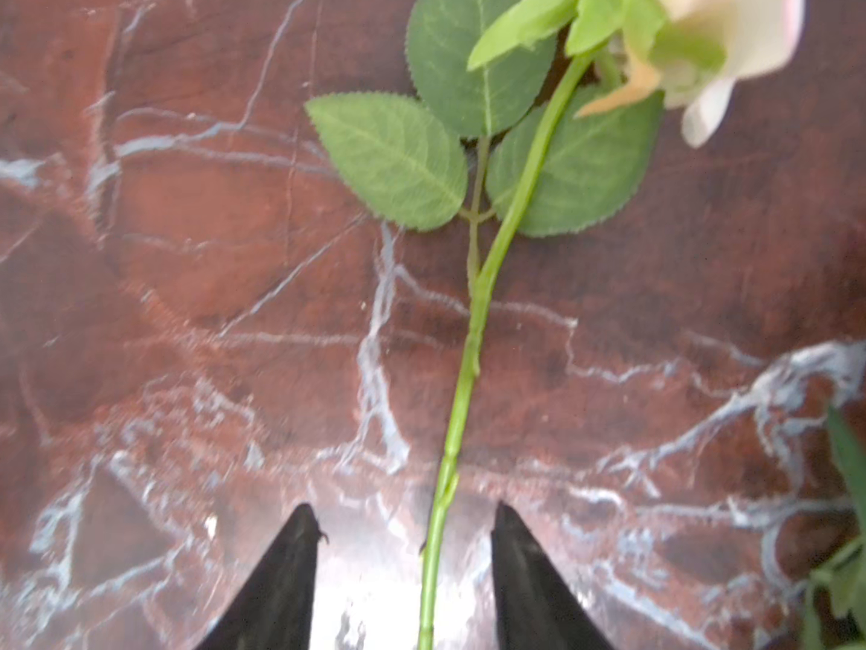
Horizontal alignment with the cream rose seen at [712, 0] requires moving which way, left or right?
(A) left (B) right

(B) right

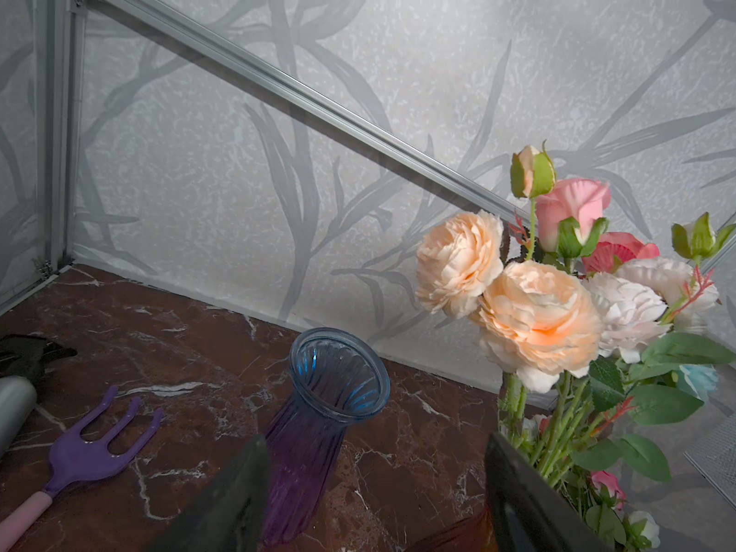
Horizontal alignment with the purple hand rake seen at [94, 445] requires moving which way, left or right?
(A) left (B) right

(A) left

